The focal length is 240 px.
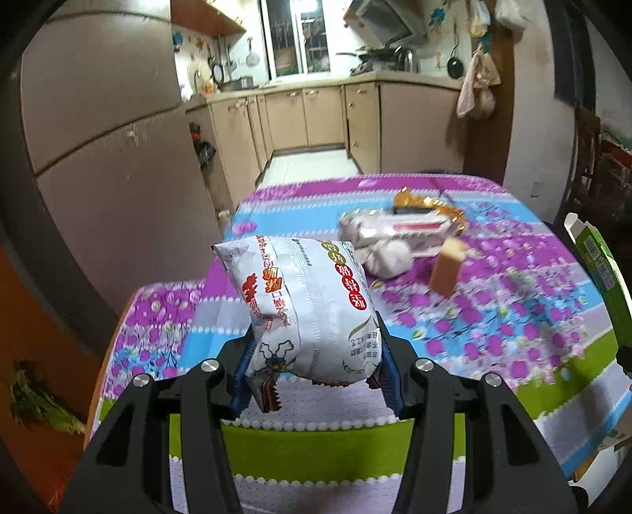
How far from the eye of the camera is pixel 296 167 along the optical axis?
7.101 feet

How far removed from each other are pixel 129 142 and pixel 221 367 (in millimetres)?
608

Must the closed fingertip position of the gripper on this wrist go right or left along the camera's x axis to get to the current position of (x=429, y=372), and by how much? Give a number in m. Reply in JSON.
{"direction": "right", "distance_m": 0.039}

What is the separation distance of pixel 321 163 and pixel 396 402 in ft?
7.65

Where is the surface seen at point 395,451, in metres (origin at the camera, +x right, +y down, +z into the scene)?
(0.058, 0.142, 0.133)

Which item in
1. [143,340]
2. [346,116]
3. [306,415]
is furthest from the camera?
[346,116]

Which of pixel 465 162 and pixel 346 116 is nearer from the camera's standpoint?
pixel 465 162

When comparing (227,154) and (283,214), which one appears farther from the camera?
(227,154)

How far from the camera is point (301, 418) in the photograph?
16.3cm

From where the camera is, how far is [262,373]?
0.08m

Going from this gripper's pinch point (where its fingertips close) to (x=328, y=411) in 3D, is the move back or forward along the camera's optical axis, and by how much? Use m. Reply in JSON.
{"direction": "forward", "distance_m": 0.036}

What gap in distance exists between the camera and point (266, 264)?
98mm

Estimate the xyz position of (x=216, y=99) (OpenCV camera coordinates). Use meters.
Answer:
(-0.528, -0.839, 0.968)

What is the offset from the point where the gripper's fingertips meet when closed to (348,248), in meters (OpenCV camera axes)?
(0.016, -0.042, -0.006)

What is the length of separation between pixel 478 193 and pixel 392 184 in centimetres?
19.2

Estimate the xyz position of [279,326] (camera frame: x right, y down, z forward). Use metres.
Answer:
(-0.013, 0.023, 0.082)

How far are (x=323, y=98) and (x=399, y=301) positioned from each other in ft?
8.48

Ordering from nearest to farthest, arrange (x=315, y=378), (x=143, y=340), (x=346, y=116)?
(x=315, y=378) → (x=143, y=340) → (x=346, y=116)

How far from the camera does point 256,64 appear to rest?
2.10 meters

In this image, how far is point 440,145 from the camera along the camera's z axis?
3.525ft

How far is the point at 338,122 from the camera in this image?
231.9cm

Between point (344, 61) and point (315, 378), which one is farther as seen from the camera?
point (344, 61)

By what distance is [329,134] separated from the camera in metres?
2.42

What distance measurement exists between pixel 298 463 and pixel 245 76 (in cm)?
269.7

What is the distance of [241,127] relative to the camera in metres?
1.39

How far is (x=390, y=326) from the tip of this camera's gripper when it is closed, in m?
0.12

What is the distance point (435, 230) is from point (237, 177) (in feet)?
4.46
